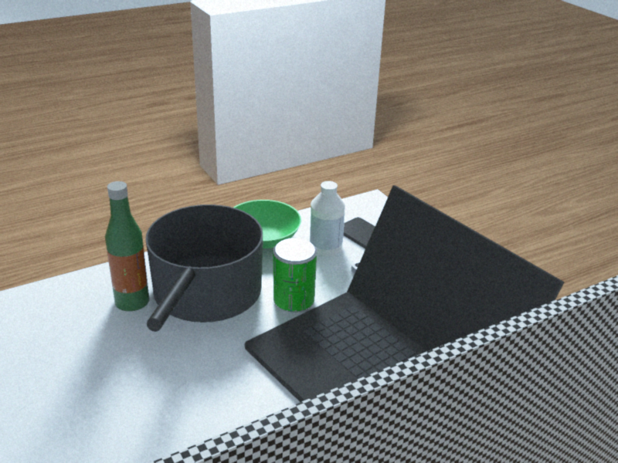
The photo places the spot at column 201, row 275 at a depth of 116.6 cm.
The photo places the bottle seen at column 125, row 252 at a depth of 117.5 cm.
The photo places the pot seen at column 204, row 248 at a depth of 136.9 cm.
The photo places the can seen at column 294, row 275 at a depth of 120.4 cm.
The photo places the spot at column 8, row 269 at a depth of 271.0 cm.
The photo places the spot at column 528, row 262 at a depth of 105.3 cm.
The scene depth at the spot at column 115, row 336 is 118.7 cm.
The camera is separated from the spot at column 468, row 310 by 111.5 cm.
